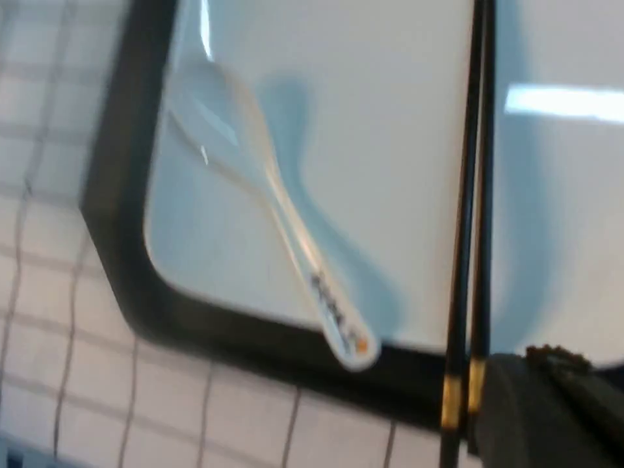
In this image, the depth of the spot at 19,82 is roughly 36cm.
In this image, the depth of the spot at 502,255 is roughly 25cm.
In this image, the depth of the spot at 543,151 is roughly 25cm.
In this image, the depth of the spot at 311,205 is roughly 28cm.
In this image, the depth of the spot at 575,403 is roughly 9cm.
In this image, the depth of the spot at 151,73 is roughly 31cm.
